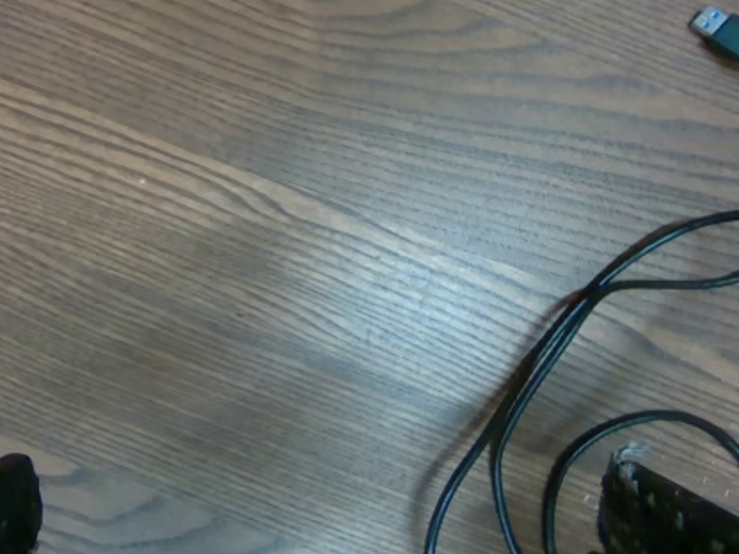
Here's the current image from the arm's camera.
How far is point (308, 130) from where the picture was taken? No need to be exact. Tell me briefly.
The depth is 289 mm.
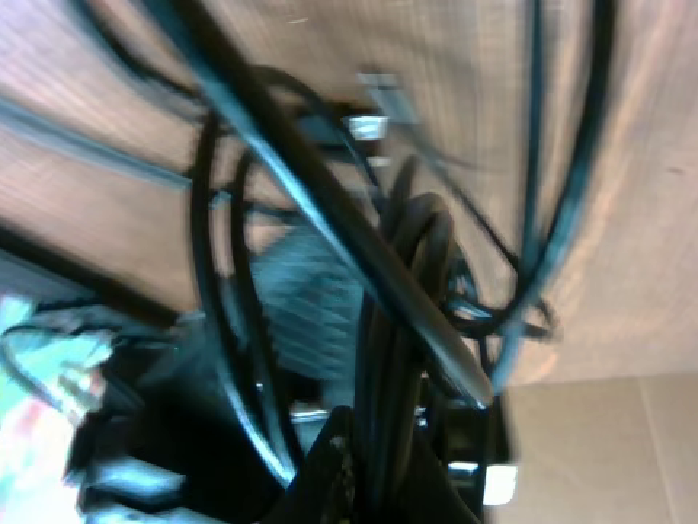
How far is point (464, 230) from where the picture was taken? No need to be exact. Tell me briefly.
The depth is 324 mm.
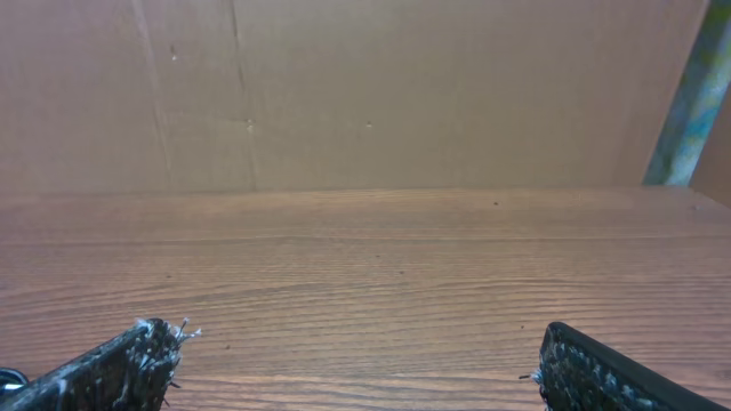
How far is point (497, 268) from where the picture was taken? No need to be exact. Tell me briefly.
The depth is 426 mm.
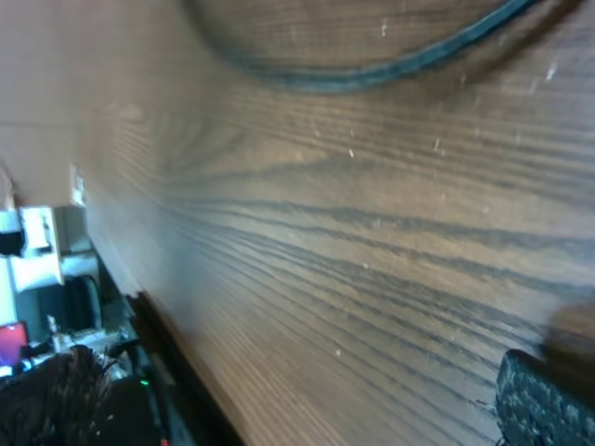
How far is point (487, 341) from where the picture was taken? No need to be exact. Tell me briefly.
The depth is 111 mm.
